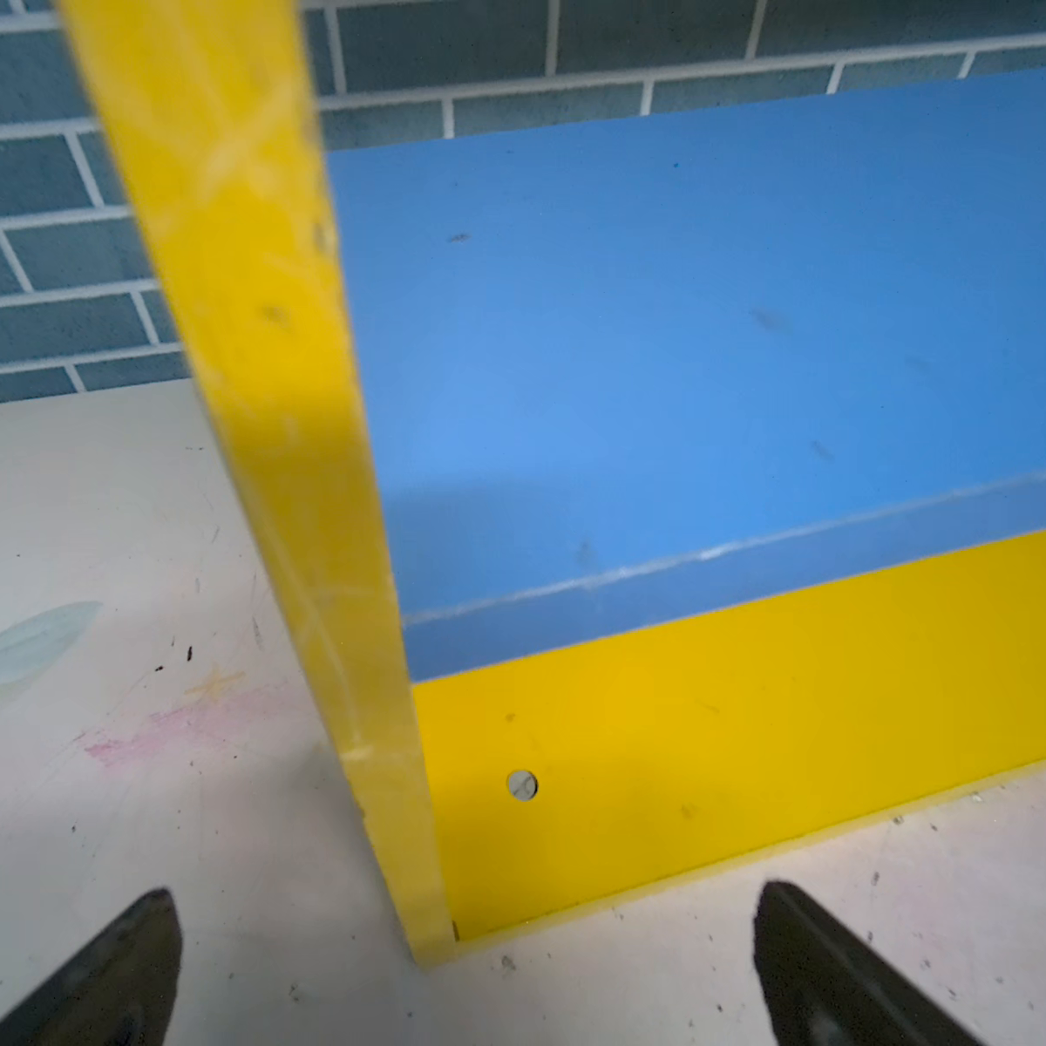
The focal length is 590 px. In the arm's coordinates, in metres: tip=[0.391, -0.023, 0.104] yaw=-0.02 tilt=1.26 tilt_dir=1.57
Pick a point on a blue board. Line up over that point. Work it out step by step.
Blue board: pixel (757, 350)
Going straight down, the gripper lands at: (470, 1035)
Error right in the image ≈ 0.056 m
Error up in the image ≈ 0.069 m
Image right, in the arm's axes = (cos(yaw), sin(yaw)) = (cos(-0.02), sin(-0.02)) = (1.000, -0.020)
Image up, in the arm's axes = (-sin(yaw), cos(yaw)) = (0.020, 1.000)
Move = error right · image right + error up · image up = 0.056 · (1.000, -0.020) + 0.069 · (0.020, 1.000) = (0.057, 0.068) m
Goal = tip + move = (0.391, -0.023) + (0.057, 0.068) = (0.448, 0.045) m
Length of the move = √(0.057² + 0.068²) = 0.089 m
Lined up to begin with (within 0.02 m)? 0.089 ≥ 0.02, so no
